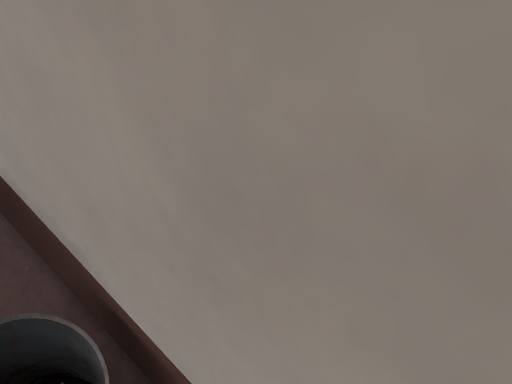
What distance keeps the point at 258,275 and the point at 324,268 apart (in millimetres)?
105

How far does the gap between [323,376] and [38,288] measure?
4.382 feet

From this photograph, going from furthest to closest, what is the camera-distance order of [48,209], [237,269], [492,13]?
[48,209] → [237,269] → [492,13]

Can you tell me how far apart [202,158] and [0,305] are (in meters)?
1.41

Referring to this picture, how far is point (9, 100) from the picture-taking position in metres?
0.71

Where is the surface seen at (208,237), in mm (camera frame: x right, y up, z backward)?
(-48, -46, -477)

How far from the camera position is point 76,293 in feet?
4.87

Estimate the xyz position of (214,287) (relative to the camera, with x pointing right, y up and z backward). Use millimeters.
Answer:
(-49, -112, -551)

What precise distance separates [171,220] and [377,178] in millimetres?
310

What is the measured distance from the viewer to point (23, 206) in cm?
121.5

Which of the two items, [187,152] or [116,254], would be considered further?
[116,254]

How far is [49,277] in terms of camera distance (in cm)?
157.4

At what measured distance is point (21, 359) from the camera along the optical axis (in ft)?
4.00

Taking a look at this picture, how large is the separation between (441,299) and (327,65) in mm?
155

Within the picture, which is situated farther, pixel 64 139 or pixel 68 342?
pixel 68 342

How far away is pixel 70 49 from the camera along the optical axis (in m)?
0.45

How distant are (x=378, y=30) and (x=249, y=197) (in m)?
0.19

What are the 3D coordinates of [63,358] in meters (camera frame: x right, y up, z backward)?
(-0.527, -0.455, -1.283)

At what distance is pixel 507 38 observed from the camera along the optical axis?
0.17 metres

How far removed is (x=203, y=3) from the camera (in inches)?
10.94

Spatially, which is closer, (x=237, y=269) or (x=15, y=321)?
(x=237, y=269)

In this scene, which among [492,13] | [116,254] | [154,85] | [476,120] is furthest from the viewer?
[116,254]

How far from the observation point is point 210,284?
554 millimetres
